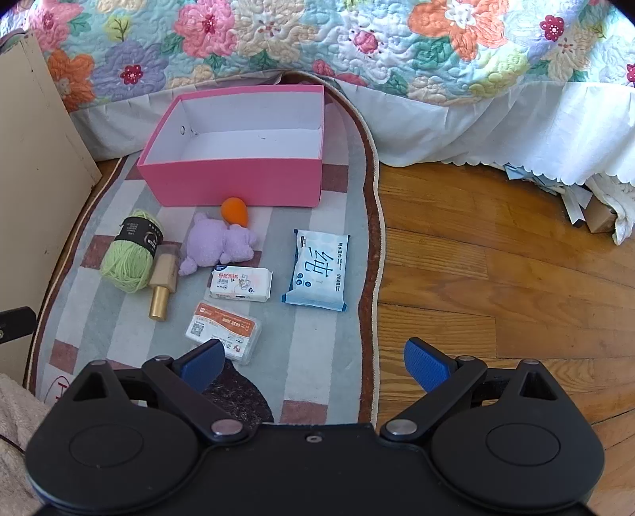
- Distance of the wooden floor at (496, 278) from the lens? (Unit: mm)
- It's roughly 405 millimetres from the lens.
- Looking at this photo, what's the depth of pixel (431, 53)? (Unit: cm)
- Roughly 28.3 centimetres.
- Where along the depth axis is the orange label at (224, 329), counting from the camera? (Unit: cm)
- Looks like 34.1 centimetres.
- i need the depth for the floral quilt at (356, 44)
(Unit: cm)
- About 32.1 centimetres.
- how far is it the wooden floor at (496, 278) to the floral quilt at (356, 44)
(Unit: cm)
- The distance is about 40.4 centimetres.
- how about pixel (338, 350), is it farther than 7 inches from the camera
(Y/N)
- Y
